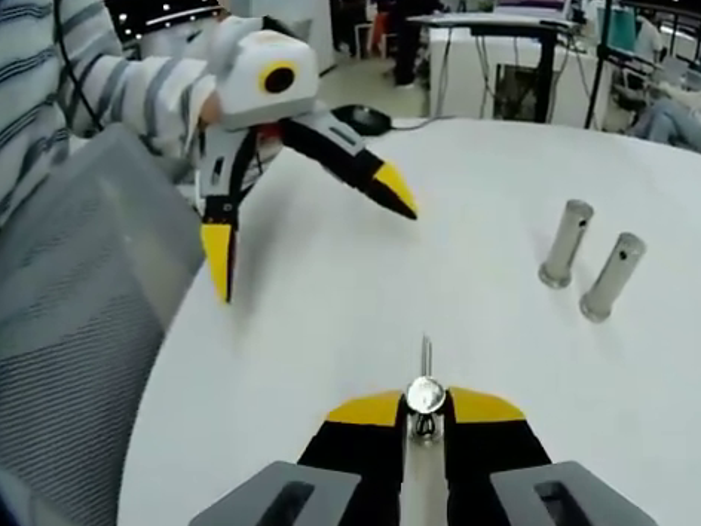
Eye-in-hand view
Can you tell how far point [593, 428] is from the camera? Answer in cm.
About 11.7 centimeters.
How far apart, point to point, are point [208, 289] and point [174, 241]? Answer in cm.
About 6.7 centimeters.
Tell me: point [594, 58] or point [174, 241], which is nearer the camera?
Point [174, 241].
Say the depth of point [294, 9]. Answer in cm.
About 279.3 centimeters.
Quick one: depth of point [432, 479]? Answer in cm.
About 12.6 centimeters.
